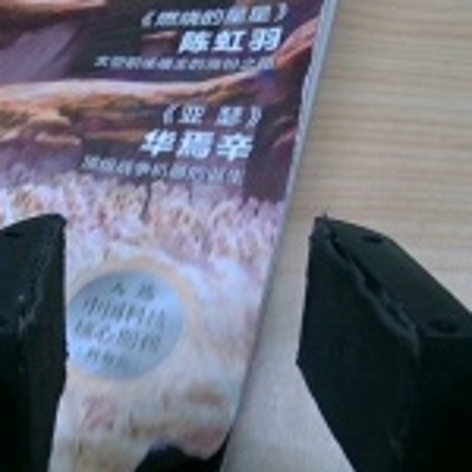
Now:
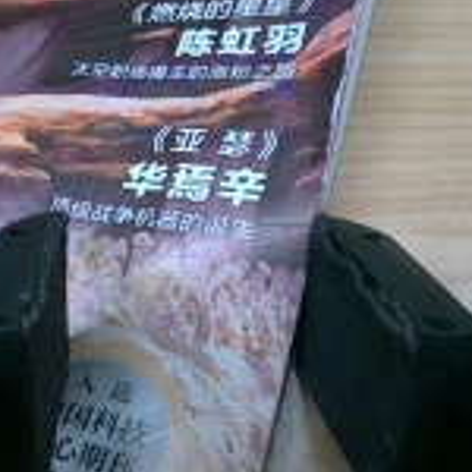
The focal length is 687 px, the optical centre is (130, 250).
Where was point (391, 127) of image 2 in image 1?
[340, 149]
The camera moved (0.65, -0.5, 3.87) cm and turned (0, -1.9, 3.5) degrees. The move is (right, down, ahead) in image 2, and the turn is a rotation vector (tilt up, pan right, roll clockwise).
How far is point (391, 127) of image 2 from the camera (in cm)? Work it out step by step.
In image 1: (340, 149)
Lens distortion: small
Without the rotation = (340, 149) rotated by (0, 1.9, -3.5) degrees = (358, 134)
Shift in x = 358 - 391 = -33 px
Pixels from centre = 358 - 130 = 228 px
Depth = (focal length * move right - pixels from centre * move ahead) / shift = (687 * 0.65 - 228 * 3.87) / (-33) = (446.55 - 882.36) / (-33) = -435.81 / (-33) = 13.2 cm
